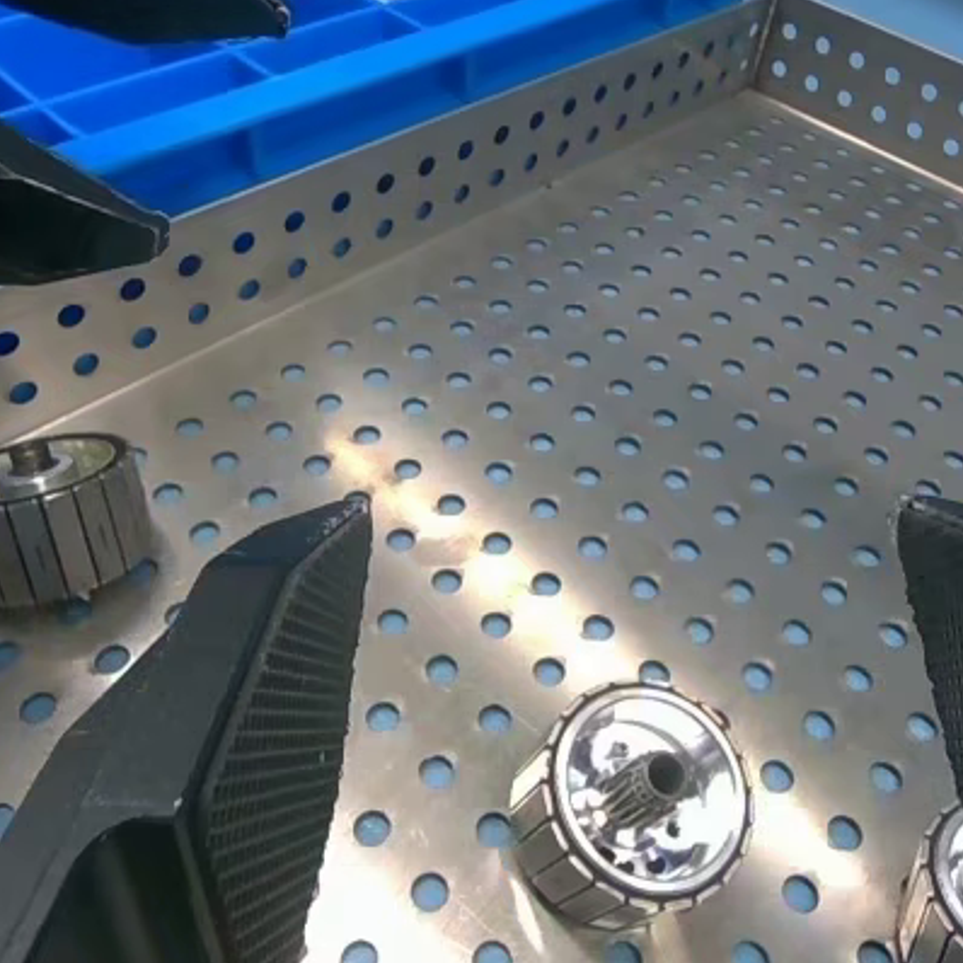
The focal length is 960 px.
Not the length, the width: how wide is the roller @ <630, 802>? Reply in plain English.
Measured across, the roller @ <630, 802> comes to 4.6 centimeters.

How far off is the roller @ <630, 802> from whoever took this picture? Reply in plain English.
The estimated depth of the roller @ <630, 802> from the camera is 16.1 centimeters.

